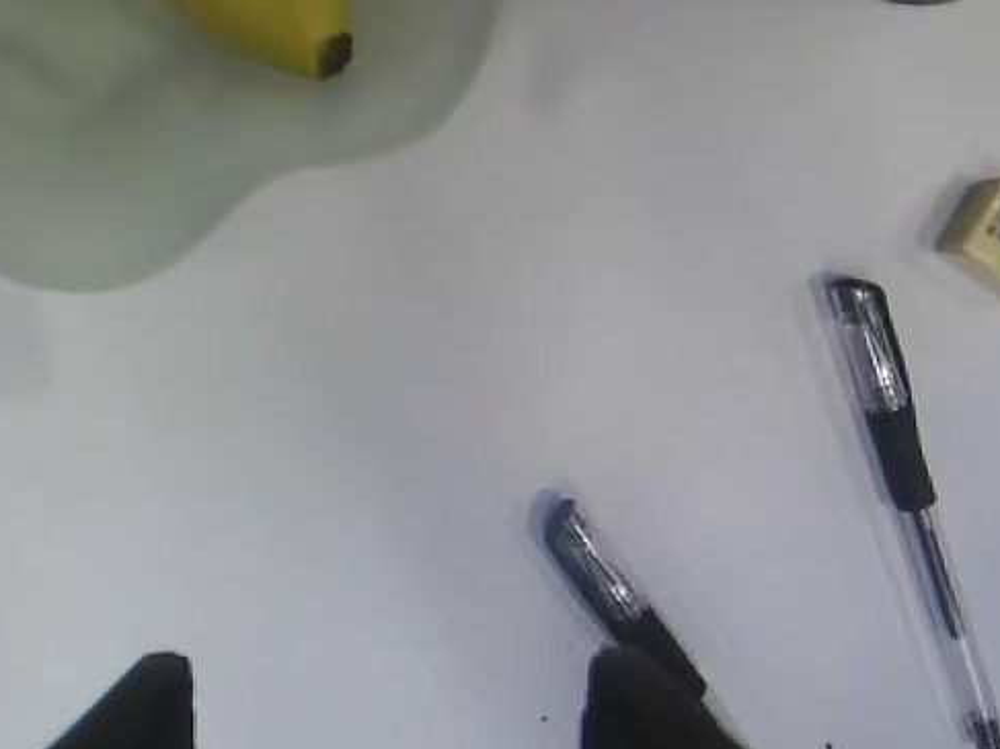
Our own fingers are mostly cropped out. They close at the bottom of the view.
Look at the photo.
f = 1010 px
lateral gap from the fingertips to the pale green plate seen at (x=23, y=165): 0.083 metres to the left
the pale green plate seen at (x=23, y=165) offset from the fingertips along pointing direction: 0.139 metres
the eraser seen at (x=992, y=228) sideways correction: 0.157 metres to the right
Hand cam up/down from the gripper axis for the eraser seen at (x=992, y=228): up
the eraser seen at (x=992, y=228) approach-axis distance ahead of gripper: 0.169 metres
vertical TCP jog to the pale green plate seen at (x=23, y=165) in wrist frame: 0.052 metres up
